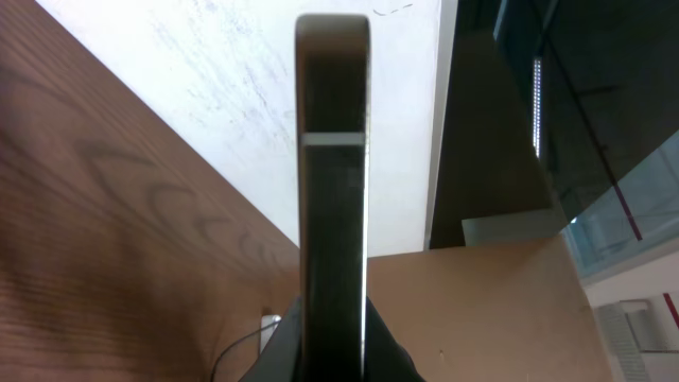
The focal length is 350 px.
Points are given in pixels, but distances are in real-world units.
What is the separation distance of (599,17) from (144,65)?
2.081 feet

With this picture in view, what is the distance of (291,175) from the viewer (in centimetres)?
63.2

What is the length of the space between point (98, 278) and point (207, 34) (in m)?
0.262

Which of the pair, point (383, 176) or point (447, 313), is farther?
point (447, 313)

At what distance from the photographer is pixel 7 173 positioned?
26.0 centimetres

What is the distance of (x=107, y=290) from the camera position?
33.5 centimetres

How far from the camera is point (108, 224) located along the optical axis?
347 mm

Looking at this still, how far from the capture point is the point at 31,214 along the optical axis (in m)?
0.272

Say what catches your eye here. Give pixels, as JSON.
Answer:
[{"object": "phone", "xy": [333, 191]}]

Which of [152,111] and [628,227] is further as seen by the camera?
[628,227]

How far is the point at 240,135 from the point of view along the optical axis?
0.508 metres

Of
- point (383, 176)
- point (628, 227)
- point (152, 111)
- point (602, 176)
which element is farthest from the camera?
point (628, 227)

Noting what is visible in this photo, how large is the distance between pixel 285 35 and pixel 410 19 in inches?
5.03

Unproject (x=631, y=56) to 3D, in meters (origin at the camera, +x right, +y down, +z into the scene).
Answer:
(0.506, -0.236, 0.596)

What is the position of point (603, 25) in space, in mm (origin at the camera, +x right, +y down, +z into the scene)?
(405, -257, 530)

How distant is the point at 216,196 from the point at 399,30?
39.2 cm

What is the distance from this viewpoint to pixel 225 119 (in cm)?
47.3

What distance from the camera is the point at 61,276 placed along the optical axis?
29.0cm
